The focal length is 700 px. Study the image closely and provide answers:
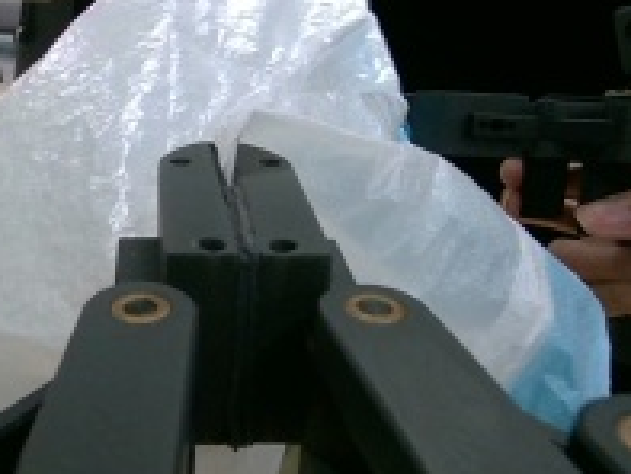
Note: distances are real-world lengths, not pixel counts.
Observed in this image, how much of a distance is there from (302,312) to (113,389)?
0.031 m

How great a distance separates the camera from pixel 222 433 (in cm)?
9.2

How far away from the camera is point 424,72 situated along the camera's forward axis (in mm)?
1358

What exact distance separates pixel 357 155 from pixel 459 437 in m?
0.105

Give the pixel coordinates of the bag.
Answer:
[139, 142]

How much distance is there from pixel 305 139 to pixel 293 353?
0.079 metres

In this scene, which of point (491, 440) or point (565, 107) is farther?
point (565, 107)

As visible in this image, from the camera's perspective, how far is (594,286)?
315 millimetres

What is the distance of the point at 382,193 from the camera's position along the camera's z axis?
0.523ft

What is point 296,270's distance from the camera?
0.087m

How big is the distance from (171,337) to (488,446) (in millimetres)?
30

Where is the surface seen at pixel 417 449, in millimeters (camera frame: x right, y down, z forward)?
(8, 18, 60)

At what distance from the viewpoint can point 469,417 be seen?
0.212 ft

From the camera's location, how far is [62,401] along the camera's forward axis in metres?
0.059

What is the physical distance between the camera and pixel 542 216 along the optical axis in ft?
1.027

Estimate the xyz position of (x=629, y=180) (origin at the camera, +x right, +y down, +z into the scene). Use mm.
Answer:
(119, -22, 298)

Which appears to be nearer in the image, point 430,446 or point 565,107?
point 430,446
